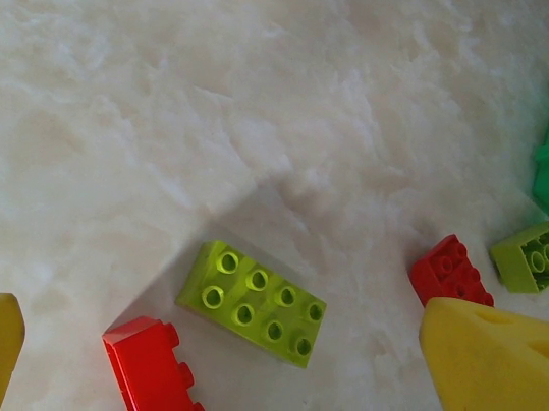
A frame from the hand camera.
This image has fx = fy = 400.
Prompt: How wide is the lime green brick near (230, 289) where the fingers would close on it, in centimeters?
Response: Probably around 3.2cm.

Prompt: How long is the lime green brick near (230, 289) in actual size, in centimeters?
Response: I'd put the lime green brick near (230, 289) at 6.5cm.

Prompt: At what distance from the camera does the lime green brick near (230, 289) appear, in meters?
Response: I'd estimate 0.174m.

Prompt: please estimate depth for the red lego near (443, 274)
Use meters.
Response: I'd say 0.223m.

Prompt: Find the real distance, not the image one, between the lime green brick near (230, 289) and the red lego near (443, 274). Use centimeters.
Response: Approximately 13.1cm.

